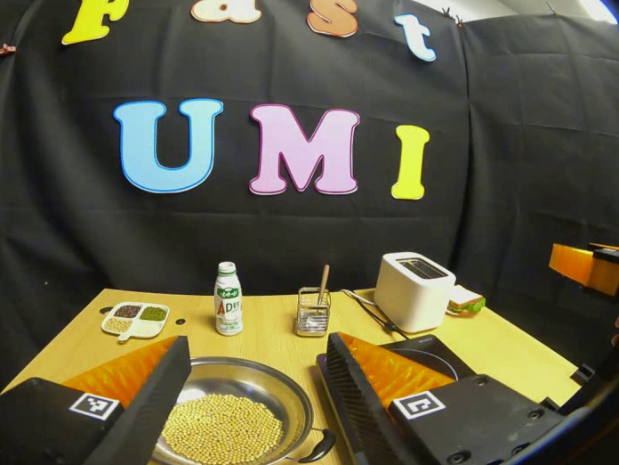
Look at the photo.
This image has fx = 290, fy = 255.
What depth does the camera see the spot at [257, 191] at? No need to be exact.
861 millimeters or so.
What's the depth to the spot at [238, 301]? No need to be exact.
Around 632 millimeters.
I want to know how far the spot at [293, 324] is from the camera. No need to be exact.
The depth is 716 millimeters.
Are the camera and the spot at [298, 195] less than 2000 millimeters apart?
Yes.
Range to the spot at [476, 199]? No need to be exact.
The spot at [476, 199] sits about 1110 millimeters away.
